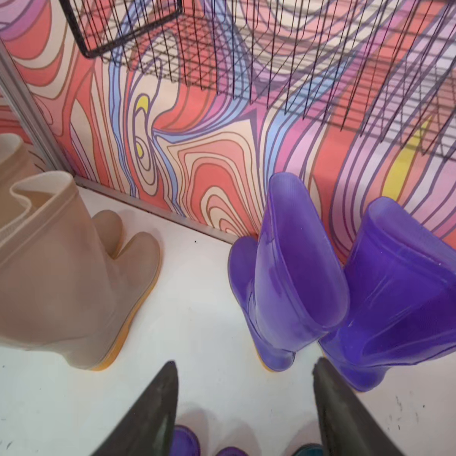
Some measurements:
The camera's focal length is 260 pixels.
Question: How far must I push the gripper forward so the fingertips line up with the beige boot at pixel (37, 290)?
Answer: 0.139 meters

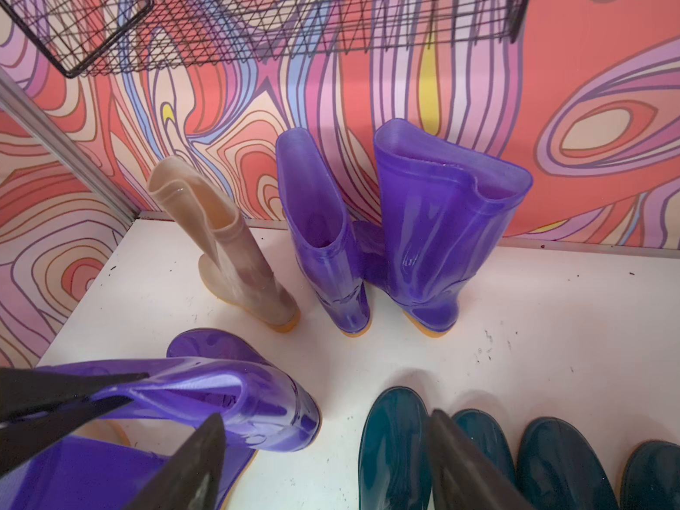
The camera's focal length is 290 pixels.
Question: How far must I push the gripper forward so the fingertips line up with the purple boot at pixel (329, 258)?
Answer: 0.162 meters

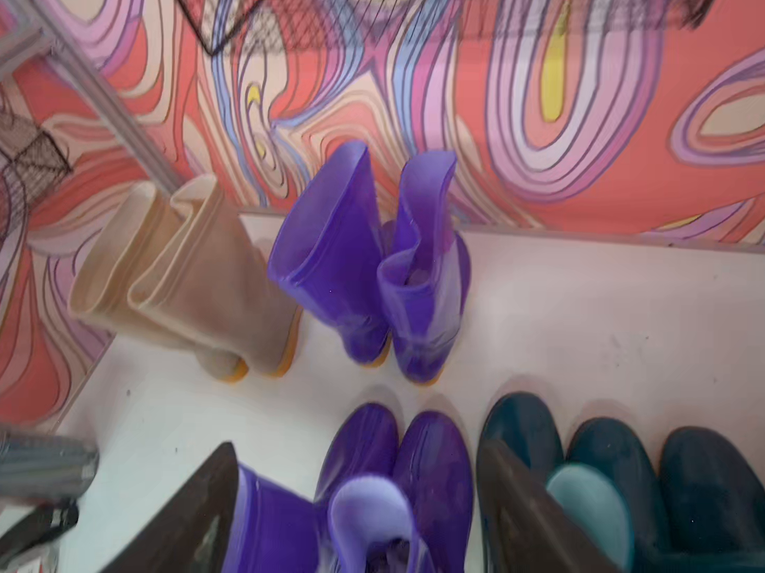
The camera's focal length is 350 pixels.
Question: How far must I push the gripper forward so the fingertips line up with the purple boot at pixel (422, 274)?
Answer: 0.185 meters

